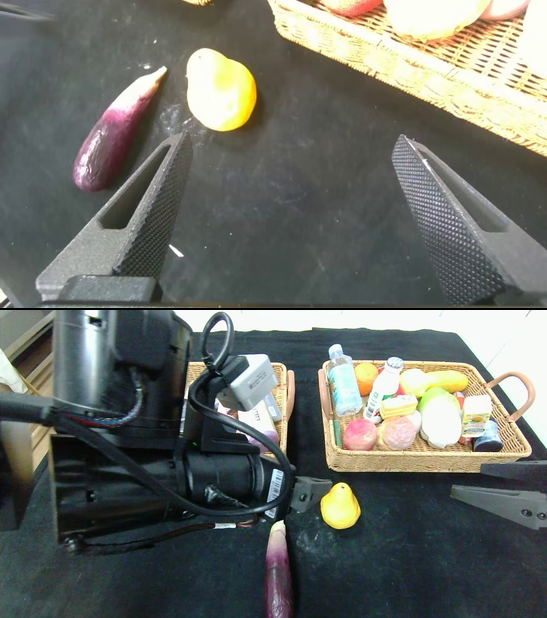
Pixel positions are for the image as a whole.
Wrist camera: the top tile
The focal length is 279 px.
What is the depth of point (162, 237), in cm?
9.4
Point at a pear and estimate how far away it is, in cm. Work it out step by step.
Location: (220, 90)
Edge pixels: (221, 54), (221, 131)
Apparent size = 131 − 54 = 77 px
Actual size ≈ 7.2 cm
Depth = focal length × actual size / apparent size = 279 × 7.2 / 77 = 26.1 cm
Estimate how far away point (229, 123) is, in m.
0.27
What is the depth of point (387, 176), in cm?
25.8
